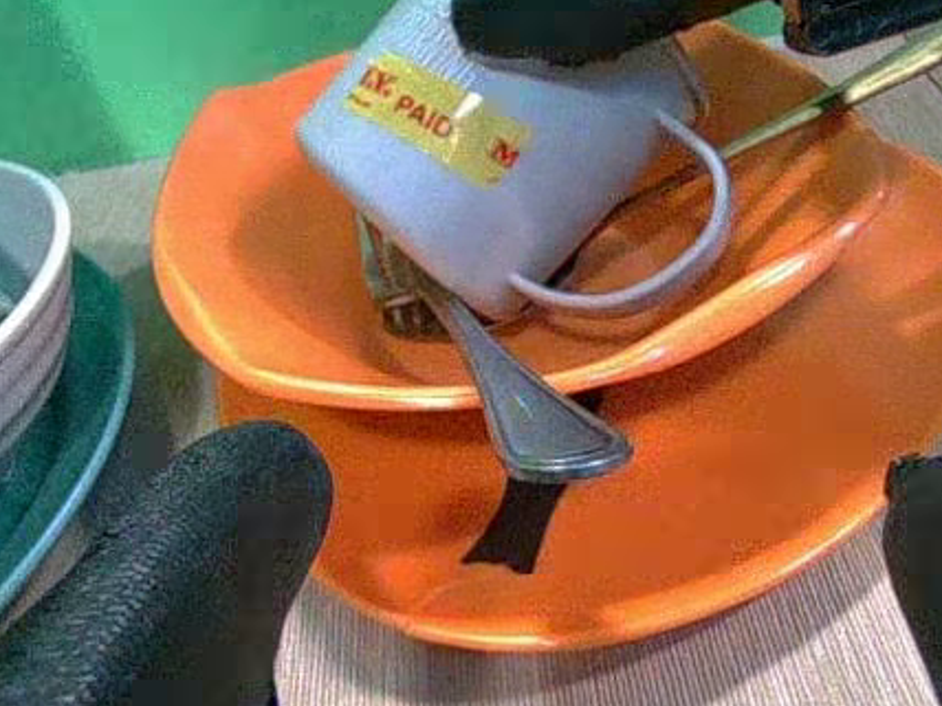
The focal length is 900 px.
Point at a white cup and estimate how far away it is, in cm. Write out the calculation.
Pixel: (487, 166)
Edge pixels: (395, 4), (690, 282)
Span in the image = √((690 - 395)² + (282 - 4)²) = 405 px
True span ≈ 9.3 cm
Distance = focal length · true span / span in the image = 900 · 9.3 / 405 = 20.7 cm
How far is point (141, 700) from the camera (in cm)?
6.3
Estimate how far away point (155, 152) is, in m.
0.39
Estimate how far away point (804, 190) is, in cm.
21.4
